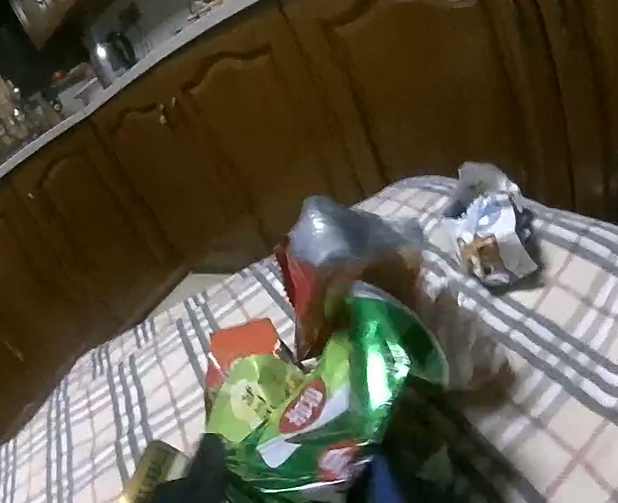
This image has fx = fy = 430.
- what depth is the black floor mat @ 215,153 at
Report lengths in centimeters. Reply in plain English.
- I can't see the black floor mat here.
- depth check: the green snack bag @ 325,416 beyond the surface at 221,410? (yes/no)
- No.
